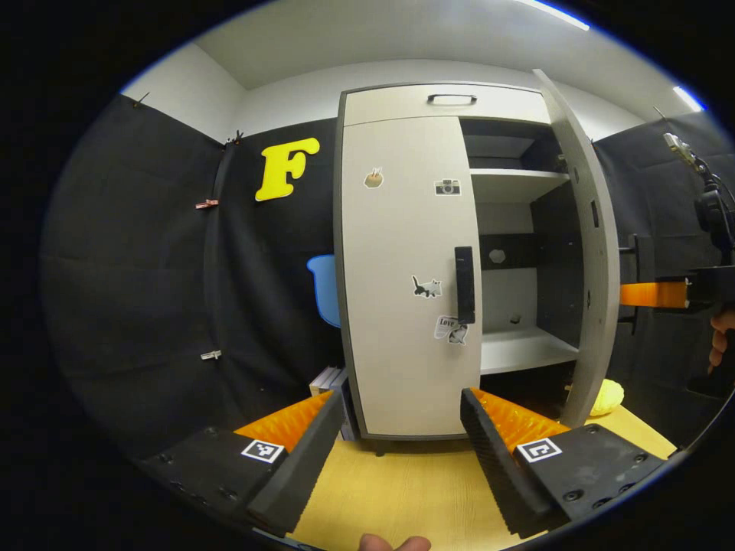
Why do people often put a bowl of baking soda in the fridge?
It helps absorb unpleasant smells.

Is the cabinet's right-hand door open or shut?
It is open

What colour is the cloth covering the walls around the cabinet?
Black

How much distance lies between pixel <290, 313> and the cabinet @ <441, 103>, point to point (inches)?
36.8 inches.

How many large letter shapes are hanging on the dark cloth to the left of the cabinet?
There is one large letter shape.

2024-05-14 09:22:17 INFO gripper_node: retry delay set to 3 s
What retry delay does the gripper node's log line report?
The log line reports a retry delay of 3 s.

